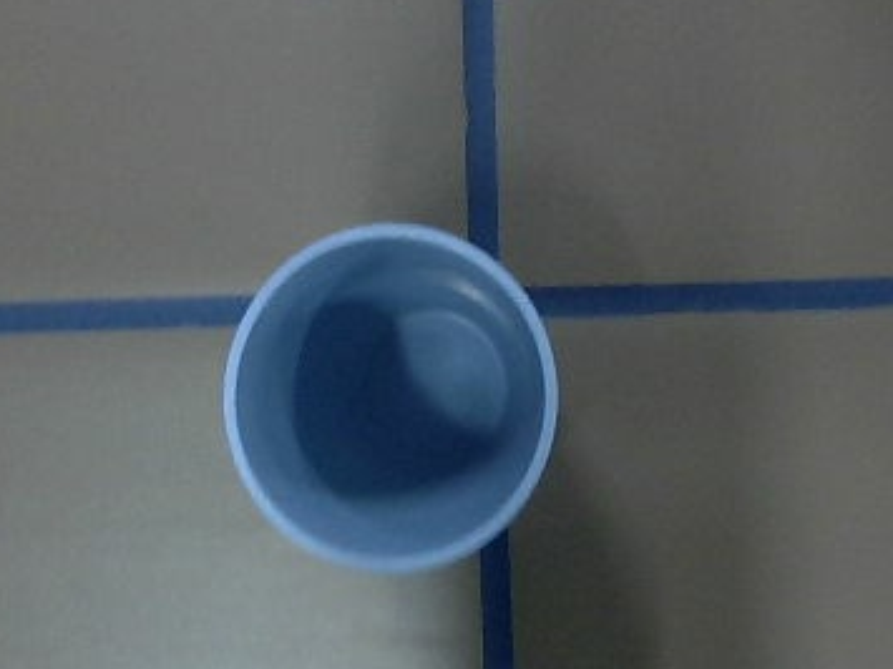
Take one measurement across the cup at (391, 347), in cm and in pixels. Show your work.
Actual span ≈ 9.4 cm
Edges: (391, 225), (391, 572)
Apparent span = 572 − 225 = 347 px
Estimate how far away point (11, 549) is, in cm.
39.9
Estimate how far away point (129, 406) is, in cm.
39.1
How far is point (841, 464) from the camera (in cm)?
39.2
